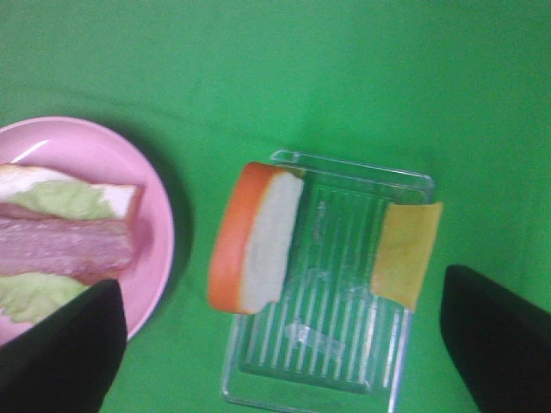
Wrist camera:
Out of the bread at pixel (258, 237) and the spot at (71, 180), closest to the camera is the bread at pixel (258, 237).
